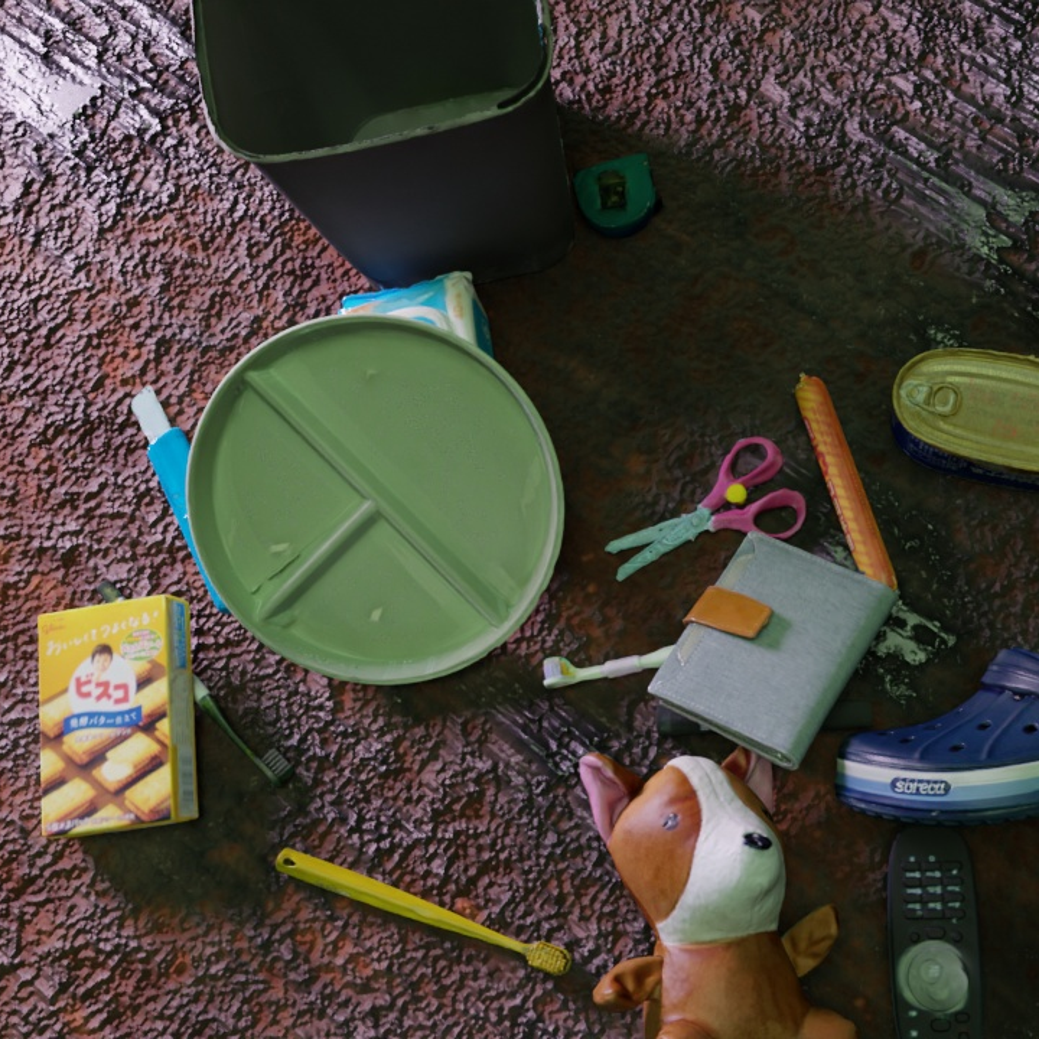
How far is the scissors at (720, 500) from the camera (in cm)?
84.6
